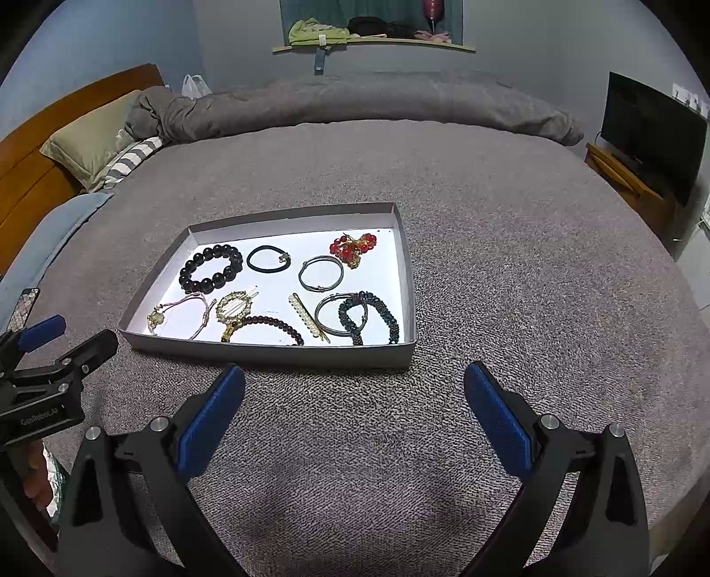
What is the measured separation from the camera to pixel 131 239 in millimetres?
400

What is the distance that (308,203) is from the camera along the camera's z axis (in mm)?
383

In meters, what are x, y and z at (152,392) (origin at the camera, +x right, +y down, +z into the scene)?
(-0.187, 0.094, 0.193)

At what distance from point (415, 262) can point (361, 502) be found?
0.755 ft

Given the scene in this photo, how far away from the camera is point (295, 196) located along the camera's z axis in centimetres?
40.4

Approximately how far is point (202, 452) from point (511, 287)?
0.904 feet

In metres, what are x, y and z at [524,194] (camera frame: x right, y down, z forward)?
(0.291, -0.164, 0.374)

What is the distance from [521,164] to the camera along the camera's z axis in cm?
46.0

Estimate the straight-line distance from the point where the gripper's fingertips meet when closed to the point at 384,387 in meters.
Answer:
0.07

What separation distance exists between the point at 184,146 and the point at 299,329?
0.99m

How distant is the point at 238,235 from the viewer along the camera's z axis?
1.102 feet

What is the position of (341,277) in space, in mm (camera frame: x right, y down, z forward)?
(-11, -14, 271)

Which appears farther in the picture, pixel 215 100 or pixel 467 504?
pixel 215 100

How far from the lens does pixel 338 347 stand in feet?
0.58

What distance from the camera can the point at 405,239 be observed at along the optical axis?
0.828 feet

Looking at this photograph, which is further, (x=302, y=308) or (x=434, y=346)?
(x=302, y=308)

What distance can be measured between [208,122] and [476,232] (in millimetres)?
960

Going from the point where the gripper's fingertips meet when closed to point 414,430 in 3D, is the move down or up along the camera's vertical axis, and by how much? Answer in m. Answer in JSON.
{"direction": "down", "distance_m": 0.064}

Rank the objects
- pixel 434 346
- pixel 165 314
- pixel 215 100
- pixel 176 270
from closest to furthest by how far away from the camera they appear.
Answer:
pixel 434 346, pixel 165 314, pixel 176 270, pixel 215 100

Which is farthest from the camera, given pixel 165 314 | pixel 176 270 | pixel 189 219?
pixel 189 219

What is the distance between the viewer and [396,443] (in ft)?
0.57

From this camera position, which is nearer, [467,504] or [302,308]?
[467,504]

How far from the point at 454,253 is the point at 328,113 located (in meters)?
0.67

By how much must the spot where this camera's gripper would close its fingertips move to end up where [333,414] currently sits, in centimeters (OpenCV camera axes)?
(-1.4, 5.2, 5.4)

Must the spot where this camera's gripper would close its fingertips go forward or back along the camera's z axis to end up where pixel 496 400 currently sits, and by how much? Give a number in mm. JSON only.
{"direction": "back", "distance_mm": 49}

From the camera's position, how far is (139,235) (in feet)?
1.32

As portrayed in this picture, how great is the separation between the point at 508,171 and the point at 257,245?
475 millimetres
